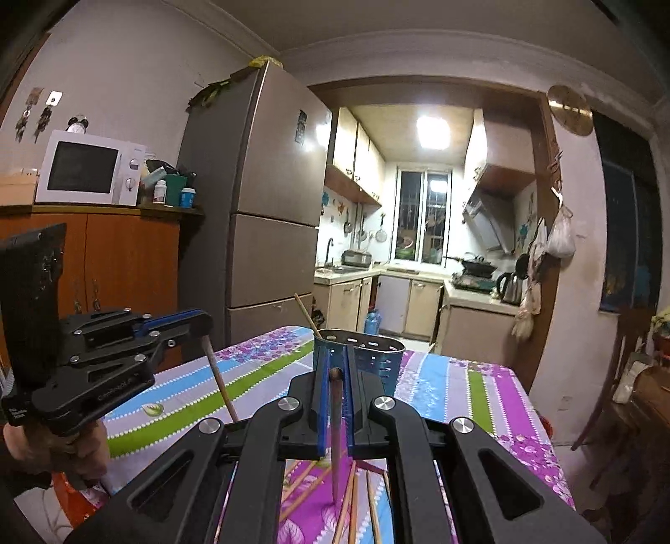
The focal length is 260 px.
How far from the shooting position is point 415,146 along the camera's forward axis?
264.4 cm

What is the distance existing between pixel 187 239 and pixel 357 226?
9.064 feet

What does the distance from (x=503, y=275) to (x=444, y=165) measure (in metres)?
2.294

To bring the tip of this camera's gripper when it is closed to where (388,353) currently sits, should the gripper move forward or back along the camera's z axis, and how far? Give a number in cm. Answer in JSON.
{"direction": "forward", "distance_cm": 24.1}

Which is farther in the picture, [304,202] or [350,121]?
[350,121]

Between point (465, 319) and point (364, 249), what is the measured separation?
2277 mm

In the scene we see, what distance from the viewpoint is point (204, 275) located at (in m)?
0.954

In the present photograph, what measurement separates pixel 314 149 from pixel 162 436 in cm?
126.6

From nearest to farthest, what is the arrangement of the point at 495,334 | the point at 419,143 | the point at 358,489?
the point at 358,489 → the point at 495,334 → the point at 419,143

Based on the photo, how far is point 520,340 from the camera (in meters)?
1.120

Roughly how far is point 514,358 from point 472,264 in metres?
0.884

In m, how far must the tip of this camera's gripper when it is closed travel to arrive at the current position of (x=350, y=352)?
0.015

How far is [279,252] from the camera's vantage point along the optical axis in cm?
107.9

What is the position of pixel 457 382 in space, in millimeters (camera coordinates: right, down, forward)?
(296, 234, 538)

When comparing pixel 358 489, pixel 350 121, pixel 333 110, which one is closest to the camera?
pixel 358 489

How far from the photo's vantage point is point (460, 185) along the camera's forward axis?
3003mm

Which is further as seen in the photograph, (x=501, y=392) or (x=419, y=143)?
(x=419, y=143)

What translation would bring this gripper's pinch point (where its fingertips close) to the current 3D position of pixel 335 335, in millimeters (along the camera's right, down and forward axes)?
(2, 53, 326)

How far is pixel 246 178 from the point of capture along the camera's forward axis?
84.0cm

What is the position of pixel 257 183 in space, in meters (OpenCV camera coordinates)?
(-0.287, -0.381, 0.889)

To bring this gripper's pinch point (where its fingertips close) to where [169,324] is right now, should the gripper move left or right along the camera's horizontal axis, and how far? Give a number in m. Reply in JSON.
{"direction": "left", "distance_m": 0.114}

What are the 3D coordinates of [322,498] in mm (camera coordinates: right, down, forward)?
(-13, 250, 226)

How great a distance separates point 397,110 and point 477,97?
0.968 meters

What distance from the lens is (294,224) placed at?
113.3cm

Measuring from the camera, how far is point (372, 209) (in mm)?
3450

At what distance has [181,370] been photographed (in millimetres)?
470

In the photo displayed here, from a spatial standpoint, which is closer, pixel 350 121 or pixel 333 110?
pixel 333 110
